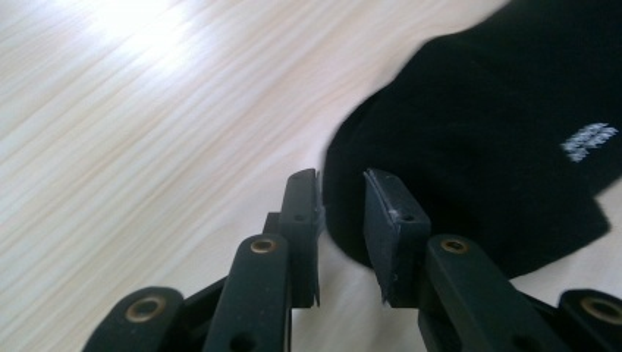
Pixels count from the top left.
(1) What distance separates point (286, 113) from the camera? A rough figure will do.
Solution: 14 centimetres
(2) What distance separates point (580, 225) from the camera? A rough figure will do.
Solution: 9 centimetres
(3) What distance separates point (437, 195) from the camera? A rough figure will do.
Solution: 10 centimetres
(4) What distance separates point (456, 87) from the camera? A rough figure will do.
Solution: 12 centimetres
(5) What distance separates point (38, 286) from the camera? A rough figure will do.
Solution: 12 centimetres
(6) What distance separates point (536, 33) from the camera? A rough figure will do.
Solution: 14 centimetres
